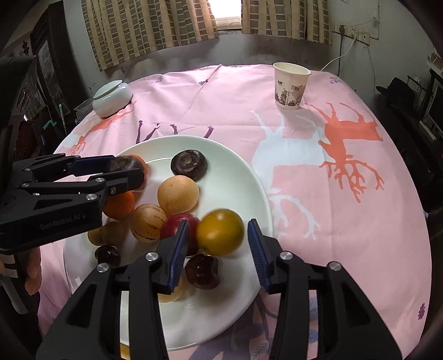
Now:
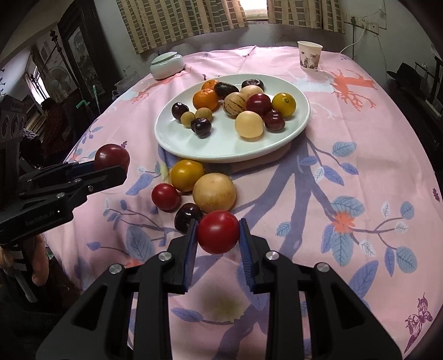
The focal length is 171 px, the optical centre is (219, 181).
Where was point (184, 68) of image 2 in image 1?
[130, 101]
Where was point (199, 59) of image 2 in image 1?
[150, 85]
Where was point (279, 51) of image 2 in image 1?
[250, 73]
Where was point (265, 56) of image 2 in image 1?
[230, 82]
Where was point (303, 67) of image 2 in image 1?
[280, 103]
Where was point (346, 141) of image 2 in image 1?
hidden
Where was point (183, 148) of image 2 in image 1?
hidden
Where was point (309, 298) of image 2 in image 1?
on the gripper
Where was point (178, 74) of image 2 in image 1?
[121, 112]
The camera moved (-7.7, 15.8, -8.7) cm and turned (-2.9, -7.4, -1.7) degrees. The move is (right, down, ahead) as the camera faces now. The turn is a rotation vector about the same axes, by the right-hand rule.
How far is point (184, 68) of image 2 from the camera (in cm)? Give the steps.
Same point in image 1: (130, 101)
Lens distortion: too large to triangulate
Estimated depth ≈ 55.3 cm
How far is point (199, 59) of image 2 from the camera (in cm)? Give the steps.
Same point in image 1: (150, 85)
Lens distortion: too large to triangulate
Estimated depth ≈ 57.6 cm
